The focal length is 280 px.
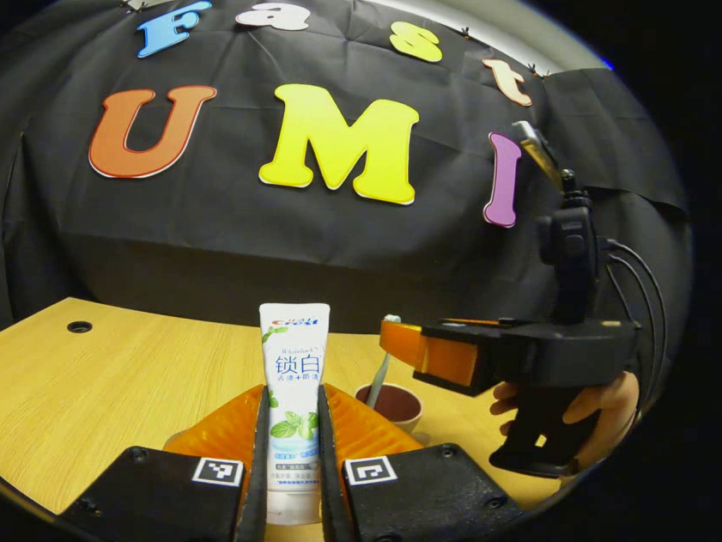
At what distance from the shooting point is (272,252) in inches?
20.09

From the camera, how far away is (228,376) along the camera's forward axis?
0.33 m

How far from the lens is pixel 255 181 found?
486 millimetres

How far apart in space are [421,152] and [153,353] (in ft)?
2.36

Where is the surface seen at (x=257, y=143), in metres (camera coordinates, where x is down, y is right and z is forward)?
(-0.302, -0.197, 0.477)

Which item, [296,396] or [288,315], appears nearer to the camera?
[296,396]

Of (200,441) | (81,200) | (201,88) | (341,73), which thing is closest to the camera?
(200,441)

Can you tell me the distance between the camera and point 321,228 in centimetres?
54.2

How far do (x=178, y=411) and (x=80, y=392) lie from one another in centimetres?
13.7

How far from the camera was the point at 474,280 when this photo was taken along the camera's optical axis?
27.32 inches

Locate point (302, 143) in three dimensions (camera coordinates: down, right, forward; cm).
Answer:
(-30.0, -10.6, 50.4)

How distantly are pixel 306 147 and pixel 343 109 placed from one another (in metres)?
0.15

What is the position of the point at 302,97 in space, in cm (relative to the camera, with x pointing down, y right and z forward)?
(-43.7, -10.0, 48.6)

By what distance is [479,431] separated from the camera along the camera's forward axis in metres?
0.32

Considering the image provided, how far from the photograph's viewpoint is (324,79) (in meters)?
0.50

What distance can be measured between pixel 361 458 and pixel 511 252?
796mm

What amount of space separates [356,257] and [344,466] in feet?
1.70

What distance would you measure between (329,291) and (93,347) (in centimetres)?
46.9

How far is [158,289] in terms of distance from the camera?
443 millimetres

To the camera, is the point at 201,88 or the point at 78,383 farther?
the point at 201,88

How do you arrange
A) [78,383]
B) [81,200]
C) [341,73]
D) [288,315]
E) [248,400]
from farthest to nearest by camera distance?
[341,73] → [81,200] → [78,383] → [288,315] → [248,400]

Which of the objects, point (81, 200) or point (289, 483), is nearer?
point (289, 483)

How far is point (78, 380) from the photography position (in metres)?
0.17
